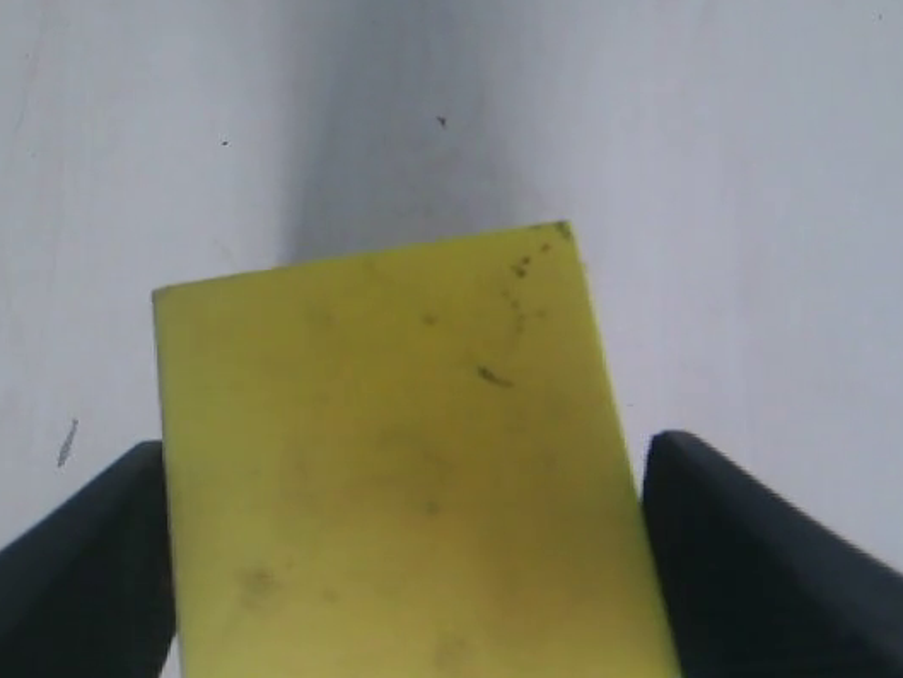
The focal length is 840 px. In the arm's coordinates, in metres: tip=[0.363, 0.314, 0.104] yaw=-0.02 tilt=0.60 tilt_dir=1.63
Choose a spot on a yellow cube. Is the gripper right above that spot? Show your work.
Yellow cube: at (393, 453)
Spot straight below the gripper: (416, 501)
Error right in the picture: about -0.003 m
Error up in the picture: about 0.007 m
Picture right, in the arm's axes = (cos(yaw), sin(yaw)) = (cos(-0.02), sin(-0.02)) = (1.000, -0.020)
Picture up, in the arm's axes = (-sin(yaw), cos(yaw)) = (0.020, 1.000)
Move = error right * picture right + error up * picture up = -0.003 * (1.000, -0.020) + 0.007 * (0.020, 1.000) = (-0.003, 0.007) m
Goal = tip + move = (0.363, 0.314) + (-0.003, 0.007) = (0.360, 0.321) m
Length of the move = sqrt((-0.003)^2 + 0.007^2) = 0.008 m
Lined up (within 0.02 m)? 0.008 < 0.02, so yes
